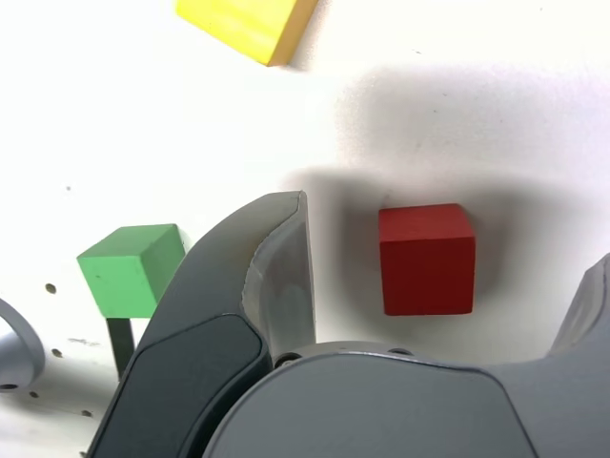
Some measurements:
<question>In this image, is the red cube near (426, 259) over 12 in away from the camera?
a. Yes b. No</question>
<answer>b</answer>
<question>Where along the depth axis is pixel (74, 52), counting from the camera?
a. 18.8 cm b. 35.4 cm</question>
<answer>a</answer>
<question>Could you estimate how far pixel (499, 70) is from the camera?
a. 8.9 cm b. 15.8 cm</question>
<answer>b</answer>
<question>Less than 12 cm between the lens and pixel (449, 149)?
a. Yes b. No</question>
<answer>b</answer>
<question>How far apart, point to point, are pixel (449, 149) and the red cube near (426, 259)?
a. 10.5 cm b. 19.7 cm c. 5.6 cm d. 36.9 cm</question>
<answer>c</answer>
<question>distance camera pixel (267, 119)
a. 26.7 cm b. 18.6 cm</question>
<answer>b</answer>
